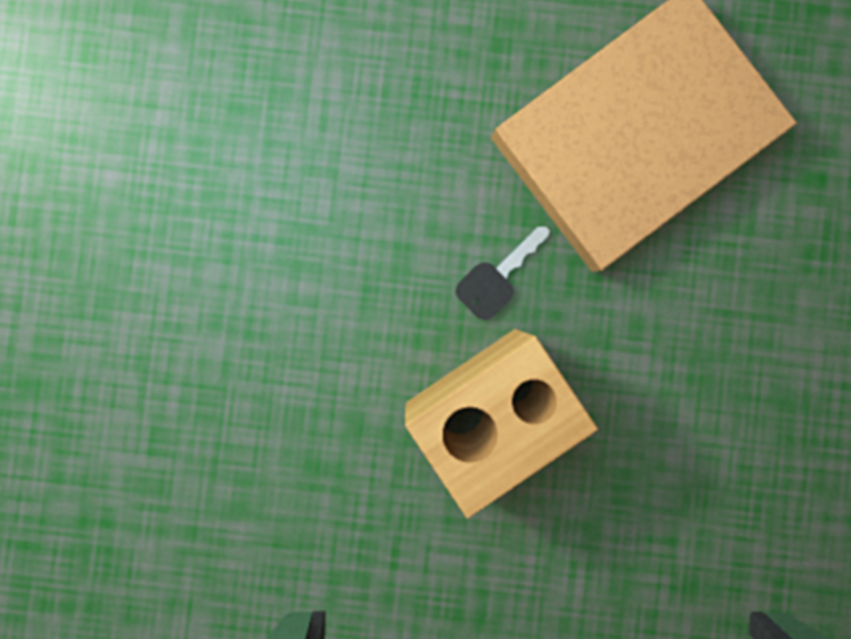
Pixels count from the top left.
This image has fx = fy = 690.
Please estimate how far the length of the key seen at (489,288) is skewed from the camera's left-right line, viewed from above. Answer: 44°
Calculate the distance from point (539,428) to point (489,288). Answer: 0.083 m
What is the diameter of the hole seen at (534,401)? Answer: 0.019 m
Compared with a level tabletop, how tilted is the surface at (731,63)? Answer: 0°
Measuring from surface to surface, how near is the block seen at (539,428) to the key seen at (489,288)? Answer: 0.011 m
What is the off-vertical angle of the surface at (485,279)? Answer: 90°
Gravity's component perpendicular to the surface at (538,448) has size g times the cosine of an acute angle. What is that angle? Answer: 0°
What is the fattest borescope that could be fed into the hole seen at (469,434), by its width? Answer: 0.024 m
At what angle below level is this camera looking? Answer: 87°
